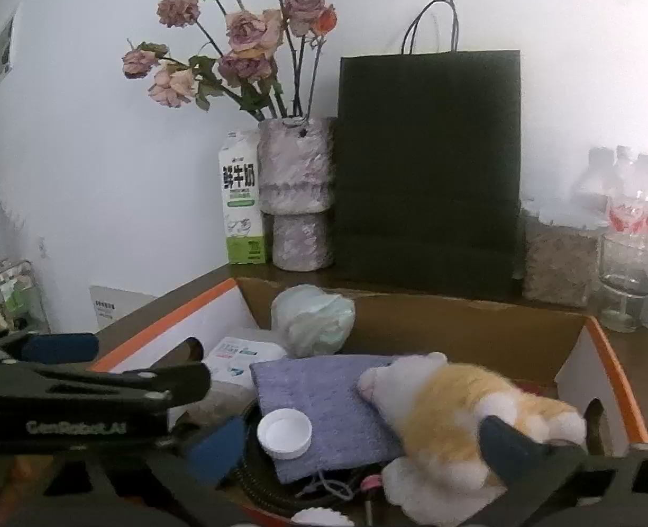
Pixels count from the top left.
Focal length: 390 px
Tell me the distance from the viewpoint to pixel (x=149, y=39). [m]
It's about 0.785 m away.
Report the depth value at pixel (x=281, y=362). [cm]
It's roughly 25.1 cm from the lens.
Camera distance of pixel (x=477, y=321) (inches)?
Roughly 11.9 in.
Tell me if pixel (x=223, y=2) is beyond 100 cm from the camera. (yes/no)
No.
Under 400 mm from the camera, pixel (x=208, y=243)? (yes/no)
No.
